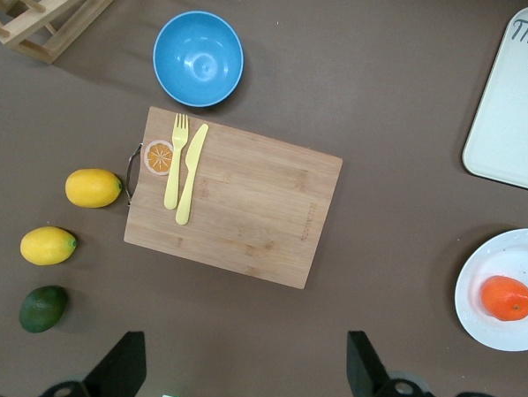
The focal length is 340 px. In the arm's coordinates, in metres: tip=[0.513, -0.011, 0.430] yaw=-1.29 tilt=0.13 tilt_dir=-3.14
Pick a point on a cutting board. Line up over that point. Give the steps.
Cutting board: at (262, 191)
Spot straight below the gripper: (271, 192)
Offset right in the image ≈ -0.015 m
Offset up in the image ≈ 0.003 m
Image right, in the arm's axes = (cos(yaw), sin(yaw)) = (cos(-1.29), sin(-1.29)) = (0.277, -0.961)
Image up, in the arm's axes = (-sin(yaw), cos(yaw)) = (0.961, 0.277)
Move = offset right · image right + offset up · image up = -0.015 · (0.277, -0.961) + 0.003 · (0.961, 0.277) = (-0.001, 0.015) m
New position = tip + move = (0.513, -0.011) + (-0.001, 0.015) = (0.512, 0.004) m
Length of the move = √((-0.001)² + 0.015²) = 0.015 m
Lined up to begin with (within 0.02 m)? 0.015 < 0.02, so yes
